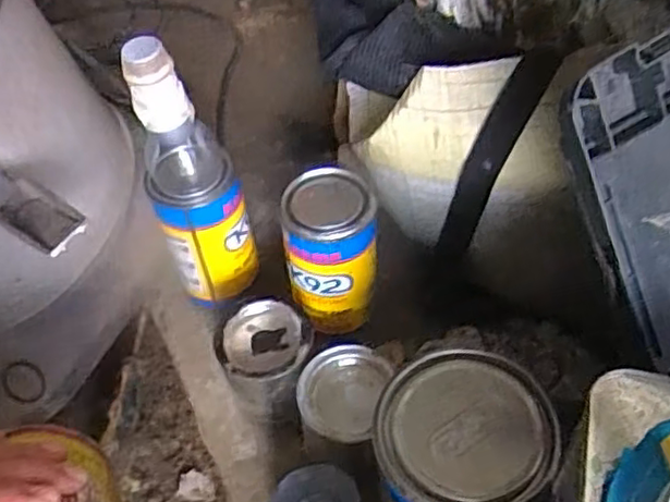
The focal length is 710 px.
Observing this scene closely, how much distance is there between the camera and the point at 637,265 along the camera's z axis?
339 mm

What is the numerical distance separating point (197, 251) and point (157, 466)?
188 mm

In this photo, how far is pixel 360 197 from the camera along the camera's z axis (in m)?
0.52

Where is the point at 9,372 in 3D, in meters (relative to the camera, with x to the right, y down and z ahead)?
(-0.266, 0.100, 0.577)

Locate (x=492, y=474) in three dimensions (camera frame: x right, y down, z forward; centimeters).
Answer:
(8.5, 12.0, 38.0)

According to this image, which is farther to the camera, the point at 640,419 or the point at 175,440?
the point at 175,440

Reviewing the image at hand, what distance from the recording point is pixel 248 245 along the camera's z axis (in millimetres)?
596

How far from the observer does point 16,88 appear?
0.47 metres

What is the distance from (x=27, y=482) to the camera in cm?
32.4

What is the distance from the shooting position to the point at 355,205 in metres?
0.51

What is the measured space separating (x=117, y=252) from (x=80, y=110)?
129 mm

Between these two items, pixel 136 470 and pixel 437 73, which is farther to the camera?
pixel 136 470

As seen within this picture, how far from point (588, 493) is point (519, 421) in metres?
0.13

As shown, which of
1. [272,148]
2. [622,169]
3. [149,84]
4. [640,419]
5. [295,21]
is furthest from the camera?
[295,21]

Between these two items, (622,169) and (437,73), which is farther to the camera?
(437,73)

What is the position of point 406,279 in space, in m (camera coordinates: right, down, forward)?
(0.066, 0.026, 0.645)

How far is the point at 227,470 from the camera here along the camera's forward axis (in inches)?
21.13

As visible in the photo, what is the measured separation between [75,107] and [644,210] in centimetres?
41.7

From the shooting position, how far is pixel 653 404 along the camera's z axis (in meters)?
0.28

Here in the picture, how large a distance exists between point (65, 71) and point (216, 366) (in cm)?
26.2

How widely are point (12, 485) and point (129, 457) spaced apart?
0.922 feet

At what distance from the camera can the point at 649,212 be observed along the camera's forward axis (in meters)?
0.34

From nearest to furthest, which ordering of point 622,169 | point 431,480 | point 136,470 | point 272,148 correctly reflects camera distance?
point 622,169 → point 431,480 → point 136,470 → point 272,148
